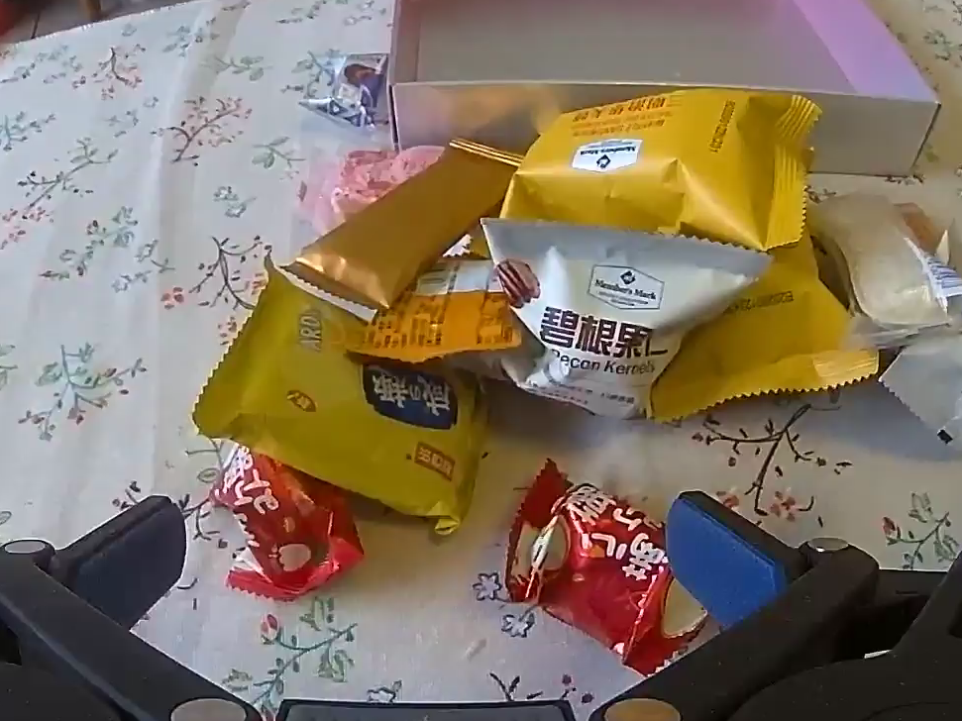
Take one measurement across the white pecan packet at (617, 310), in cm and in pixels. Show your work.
Real size ≈ 5.3 cm
Opposite edges: (604, 414), (628, 229)
Size in pixels = √((628 - 604)² + (414 - 229)²) = 187 px
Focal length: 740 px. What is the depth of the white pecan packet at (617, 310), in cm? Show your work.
Depth = focal length · real size / size in pixels = 740 · 5.3 / 187 = 21.0 cm
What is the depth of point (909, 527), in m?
0.200
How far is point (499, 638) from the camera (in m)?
0.200
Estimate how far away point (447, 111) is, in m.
0.290
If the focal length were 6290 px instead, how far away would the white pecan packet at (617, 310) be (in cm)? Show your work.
Depth = focal length · real size / size in pixels = 6290 · 5.3 / 187 = 178.3 cm
